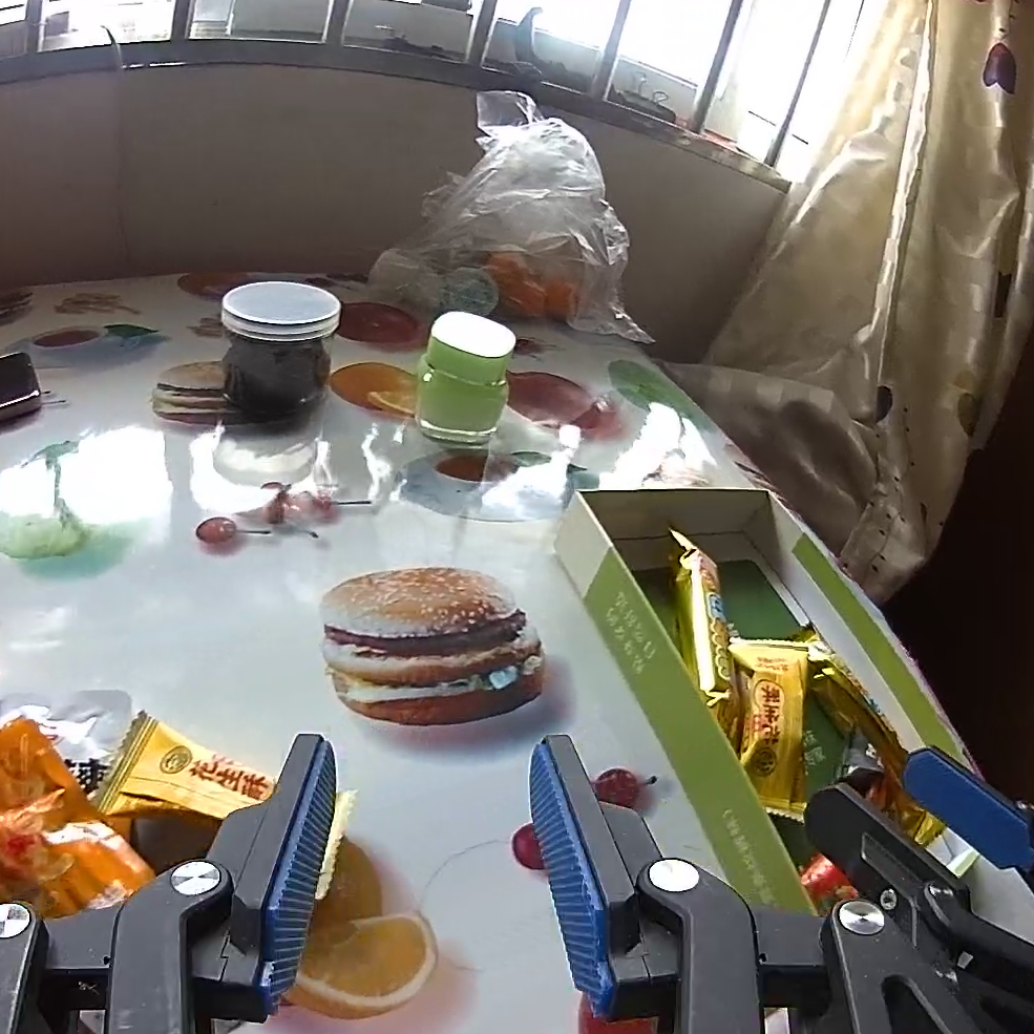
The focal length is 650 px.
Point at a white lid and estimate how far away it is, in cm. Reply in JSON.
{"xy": [271, 309], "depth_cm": 33.6}
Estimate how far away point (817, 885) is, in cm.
20.2
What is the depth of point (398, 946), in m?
0.182
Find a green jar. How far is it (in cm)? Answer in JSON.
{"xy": [463, 366], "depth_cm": 34.3}
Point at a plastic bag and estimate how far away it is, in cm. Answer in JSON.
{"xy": [522, 238], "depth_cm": 46.5}
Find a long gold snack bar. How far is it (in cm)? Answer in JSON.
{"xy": [702, 627], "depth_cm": 27.3}
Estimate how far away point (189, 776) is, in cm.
18.8
